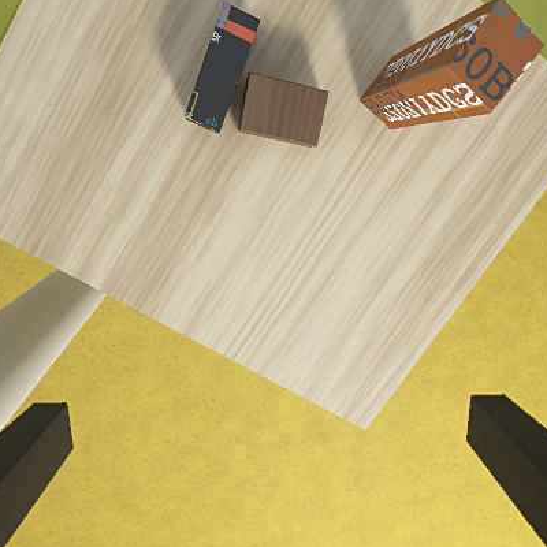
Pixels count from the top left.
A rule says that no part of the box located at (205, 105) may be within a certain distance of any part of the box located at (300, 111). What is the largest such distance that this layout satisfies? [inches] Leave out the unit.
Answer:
0.2
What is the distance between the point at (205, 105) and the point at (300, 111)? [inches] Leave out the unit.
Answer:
2.6
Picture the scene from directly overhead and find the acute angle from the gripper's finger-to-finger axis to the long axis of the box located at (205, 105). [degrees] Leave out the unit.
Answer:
67
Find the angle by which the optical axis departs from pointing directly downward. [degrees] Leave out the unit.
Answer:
17
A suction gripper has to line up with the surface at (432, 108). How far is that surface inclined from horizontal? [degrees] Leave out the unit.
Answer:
90
